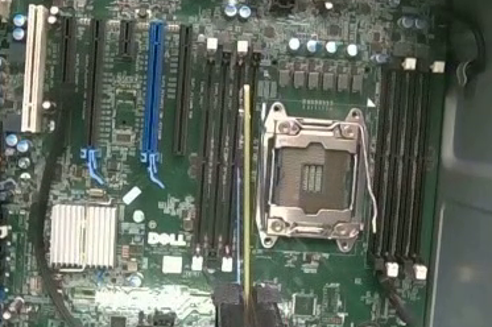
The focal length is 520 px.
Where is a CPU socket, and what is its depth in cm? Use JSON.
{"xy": [310, 182], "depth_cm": 37.0}
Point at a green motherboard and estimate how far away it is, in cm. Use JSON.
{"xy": [182, 59], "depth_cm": 36.2}
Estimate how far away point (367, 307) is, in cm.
37.7
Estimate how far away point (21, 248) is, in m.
0.368
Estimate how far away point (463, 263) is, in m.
0.337
